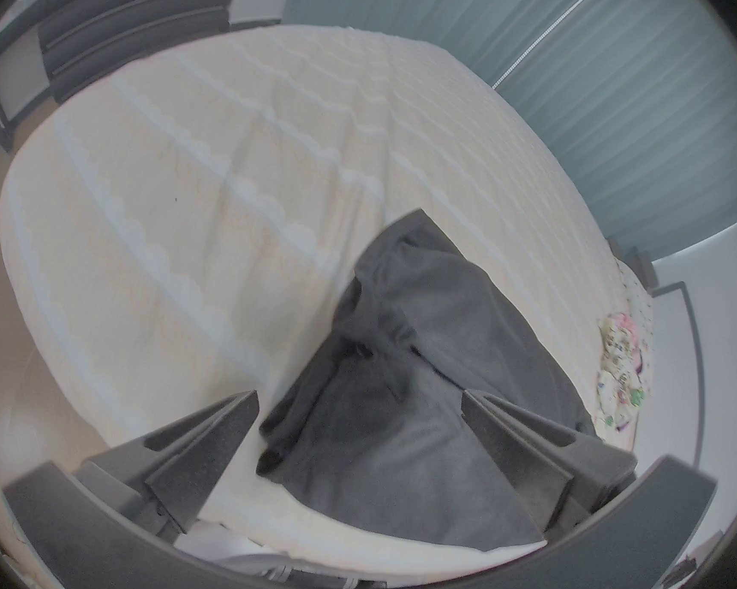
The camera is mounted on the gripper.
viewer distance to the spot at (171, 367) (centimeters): 9.1
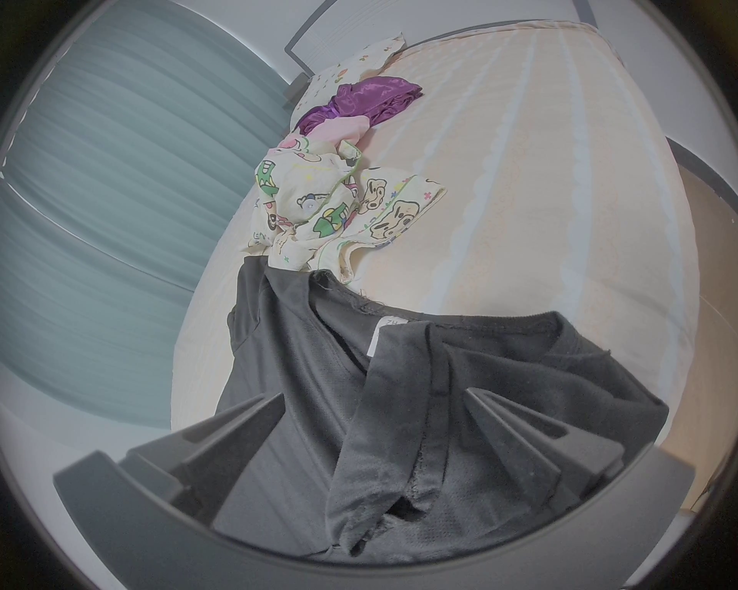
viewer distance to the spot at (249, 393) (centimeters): 21.3
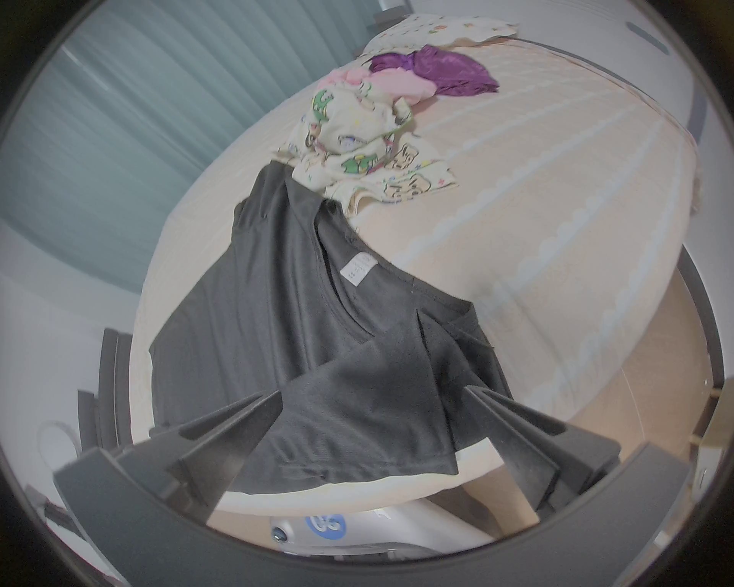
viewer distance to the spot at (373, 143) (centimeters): 19.3
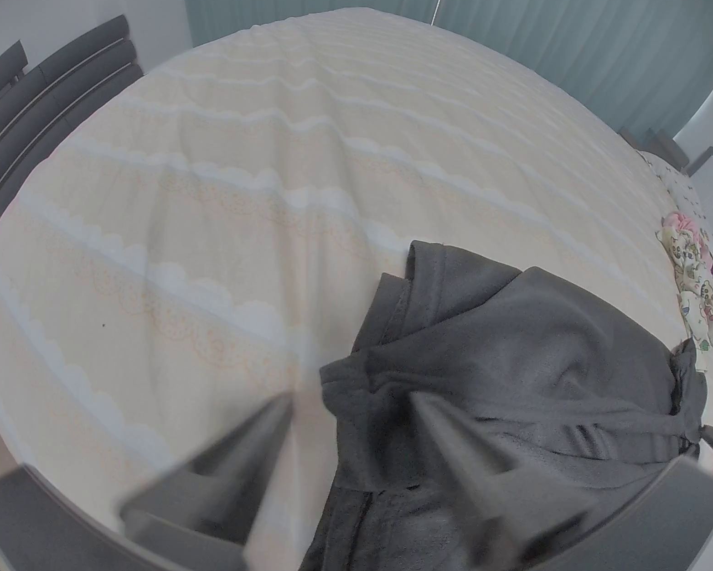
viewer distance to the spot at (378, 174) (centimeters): 15.3
